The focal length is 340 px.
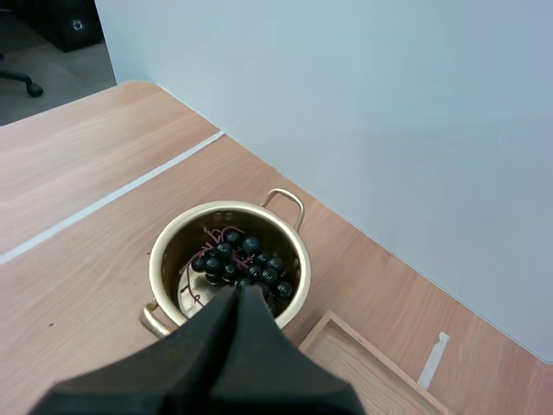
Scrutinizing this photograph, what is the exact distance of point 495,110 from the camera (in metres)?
0.296

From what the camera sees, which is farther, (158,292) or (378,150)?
(378,150)

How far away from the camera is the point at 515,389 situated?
0.384 m

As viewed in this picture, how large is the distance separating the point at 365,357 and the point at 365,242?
0.542ft

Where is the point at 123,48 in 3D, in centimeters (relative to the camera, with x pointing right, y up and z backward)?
(-29.7, 31.2, -63.8)

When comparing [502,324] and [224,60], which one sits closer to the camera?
[502,324]

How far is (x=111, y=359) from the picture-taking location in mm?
332

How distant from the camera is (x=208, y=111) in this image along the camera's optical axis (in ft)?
1.882

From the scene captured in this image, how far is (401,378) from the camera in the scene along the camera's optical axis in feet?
1.139

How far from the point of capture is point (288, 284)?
0.354 m

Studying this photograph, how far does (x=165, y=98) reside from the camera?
0.609 meters

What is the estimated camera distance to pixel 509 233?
35.0cm

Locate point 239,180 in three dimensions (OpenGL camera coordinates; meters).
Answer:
(-0.060, 0.047, -0.515)

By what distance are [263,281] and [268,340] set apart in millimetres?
283

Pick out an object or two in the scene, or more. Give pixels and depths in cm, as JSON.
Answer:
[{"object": "grapes", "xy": [247, 256], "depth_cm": 39.1}, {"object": "pot", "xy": [170, 244], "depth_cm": 35.3}]

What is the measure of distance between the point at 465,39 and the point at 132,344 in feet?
1.393

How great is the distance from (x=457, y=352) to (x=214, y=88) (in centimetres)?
50.1

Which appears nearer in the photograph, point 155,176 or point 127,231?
point 127,231
